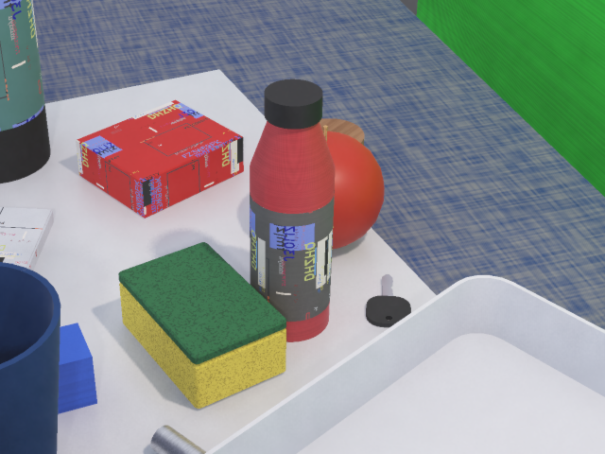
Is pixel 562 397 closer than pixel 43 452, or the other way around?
pixel 43 452

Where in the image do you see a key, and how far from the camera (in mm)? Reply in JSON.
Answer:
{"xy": [387, 306], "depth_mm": 661}

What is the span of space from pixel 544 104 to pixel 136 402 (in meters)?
0.670

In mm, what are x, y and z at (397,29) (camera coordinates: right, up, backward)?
(84, 174, -999)

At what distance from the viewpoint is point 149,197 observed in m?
0.733

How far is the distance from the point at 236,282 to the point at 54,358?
0.149 m

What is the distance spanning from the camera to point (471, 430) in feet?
1.896

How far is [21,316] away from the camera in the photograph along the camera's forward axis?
530mm

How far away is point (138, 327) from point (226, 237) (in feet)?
0.382

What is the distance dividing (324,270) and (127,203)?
0.183m

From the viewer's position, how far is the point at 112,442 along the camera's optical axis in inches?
22.47

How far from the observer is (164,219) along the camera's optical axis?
0.738 metres

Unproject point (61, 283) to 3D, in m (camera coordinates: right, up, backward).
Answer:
(-0.145, -0.034, -0.679)

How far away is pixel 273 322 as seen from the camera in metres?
0.594

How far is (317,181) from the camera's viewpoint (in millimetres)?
584

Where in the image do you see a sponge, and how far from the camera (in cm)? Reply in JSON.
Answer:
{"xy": [202, 323], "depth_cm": 59.1}

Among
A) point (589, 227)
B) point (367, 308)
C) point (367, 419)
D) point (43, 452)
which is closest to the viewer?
point (43, 452)

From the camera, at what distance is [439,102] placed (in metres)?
0.886
